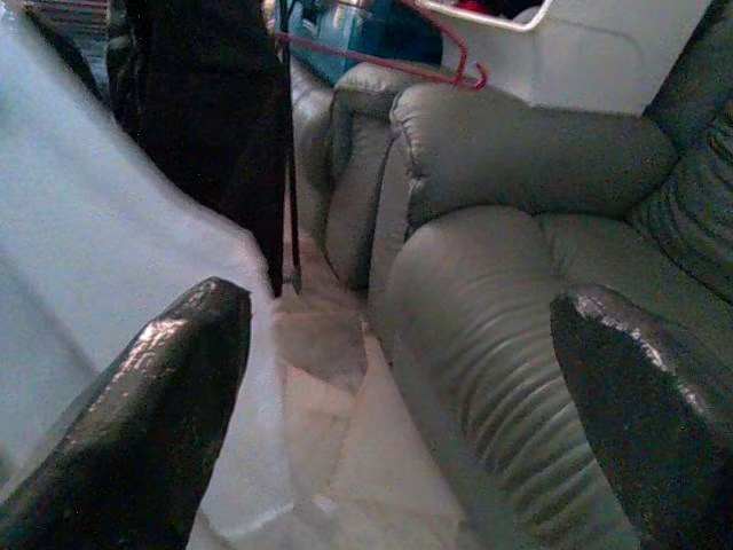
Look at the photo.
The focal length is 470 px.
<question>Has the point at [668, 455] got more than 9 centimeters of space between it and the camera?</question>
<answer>nope</answer>
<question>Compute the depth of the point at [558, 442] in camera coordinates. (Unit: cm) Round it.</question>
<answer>46</answer>
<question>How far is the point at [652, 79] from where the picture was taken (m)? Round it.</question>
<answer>0.86</answer>
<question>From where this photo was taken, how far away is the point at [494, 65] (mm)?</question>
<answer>823</answer>
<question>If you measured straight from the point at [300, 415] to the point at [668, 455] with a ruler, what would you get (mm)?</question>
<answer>859</answer>
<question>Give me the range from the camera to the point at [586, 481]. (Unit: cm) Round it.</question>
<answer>44</answer>
